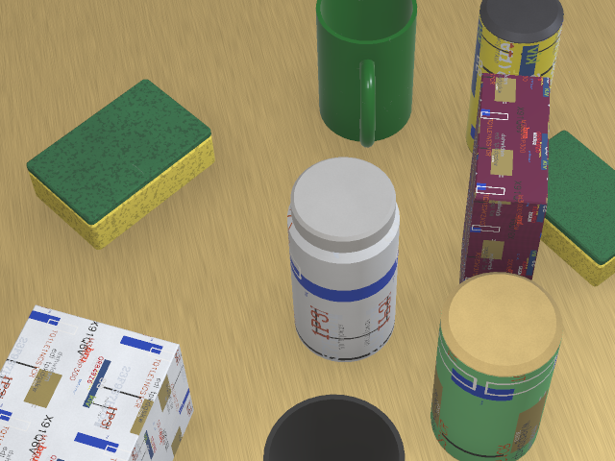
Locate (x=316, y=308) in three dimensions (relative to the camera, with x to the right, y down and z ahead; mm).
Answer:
(5, 47, 773)

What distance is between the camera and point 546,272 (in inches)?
33.80

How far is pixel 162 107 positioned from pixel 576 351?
1.078 feet

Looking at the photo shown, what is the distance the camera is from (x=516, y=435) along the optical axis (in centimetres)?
74.4

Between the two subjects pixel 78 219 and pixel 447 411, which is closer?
pixel 447 411

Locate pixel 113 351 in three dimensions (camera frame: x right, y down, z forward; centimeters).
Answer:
(-11.1, 6.9, 73.7)

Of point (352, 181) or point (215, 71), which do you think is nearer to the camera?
point (352, 181)

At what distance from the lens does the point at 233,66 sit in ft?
3.195

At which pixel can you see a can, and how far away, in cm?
(494,366), 68.1 cm

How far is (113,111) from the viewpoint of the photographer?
904 millimetres

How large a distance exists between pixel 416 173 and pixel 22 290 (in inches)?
11.15

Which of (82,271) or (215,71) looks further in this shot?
(215,71)

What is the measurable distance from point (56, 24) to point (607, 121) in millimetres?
427

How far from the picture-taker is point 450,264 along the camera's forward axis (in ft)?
2.836

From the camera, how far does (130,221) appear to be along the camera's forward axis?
88.3 centimetres

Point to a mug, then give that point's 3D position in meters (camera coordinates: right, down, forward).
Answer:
(365,66), at (0.038, -0.108, 0.851)

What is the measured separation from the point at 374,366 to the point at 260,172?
0.175 meters

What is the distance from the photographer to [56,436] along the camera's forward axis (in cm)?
70.7

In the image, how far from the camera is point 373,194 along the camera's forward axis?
2.388 ft
